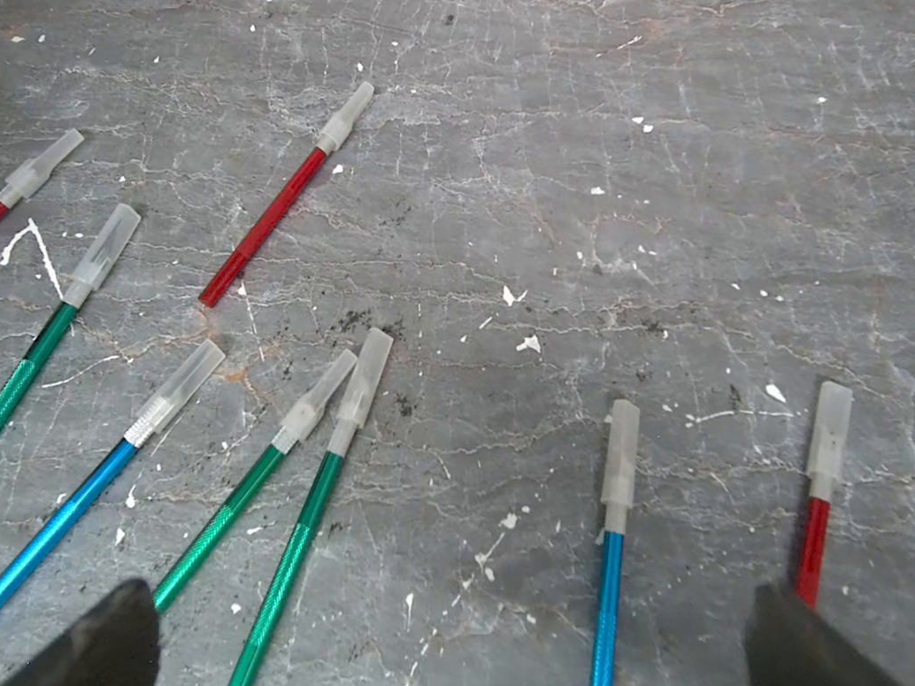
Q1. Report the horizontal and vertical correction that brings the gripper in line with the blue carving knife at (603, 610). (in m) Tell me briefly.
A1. Approximately 0.053 m to the right and 0.119 m down.

